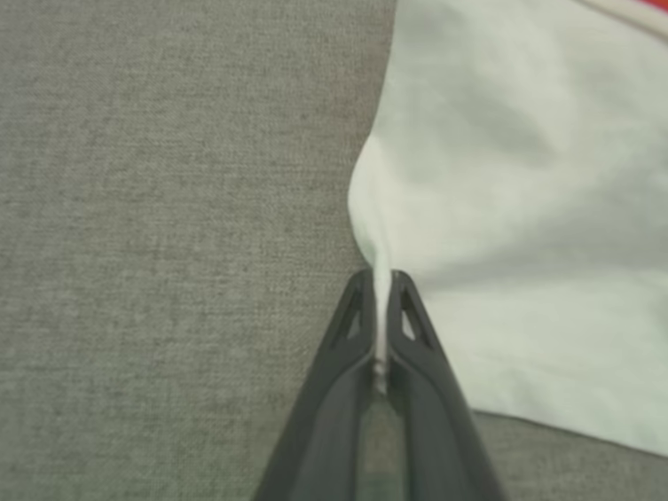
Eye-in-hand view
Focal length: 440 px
Give the 3D distance separating the point at column 100, row 365 and the point at column 156, row 46.
a) 10.6 cm b) 5.5 cm c) 2.8 cm d) 1.4 cm
Answer:
a) 10.6 cm
Tell me the distance between the point at column 27, row 263 and the point at column 533, row 468.
a) 44.2 cm b) 12.9 cm c) 29.3 cm d) 19.4 cm
Answer:
b) 12.9 cm
Camera-to-point at column 6, row 290 range?
a) 6.1 cm b) 10.7 cm
Answer:
b) 10.7 cm
Which object, the point at column 156, row 46 or the point at column 381, row 251, has more distance to the camera?
a) the point at column 156, row 46 b) the point at column 381, row 251
Answer:
a) the point at column 156, row 46
